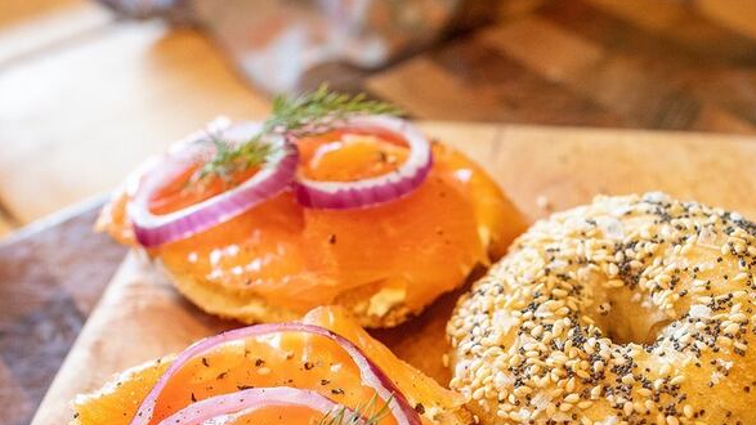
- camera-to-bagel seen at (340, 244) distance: 446 mm
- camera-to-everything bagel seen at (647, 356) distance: 408 mm
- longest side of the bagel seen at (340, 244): 119 mm
